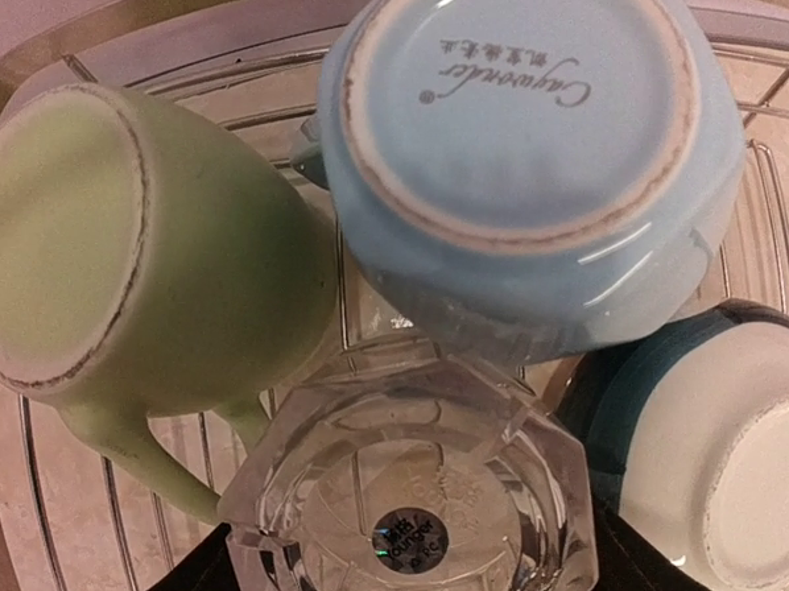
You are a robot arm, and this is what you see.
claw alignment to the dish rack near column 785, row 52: right: 225 millimetres and up: 135 millimetres
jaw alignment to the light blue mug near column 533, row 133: right: 14 millimetres and up: 81 millimetres
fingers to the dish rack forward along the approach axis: 172 millimetres
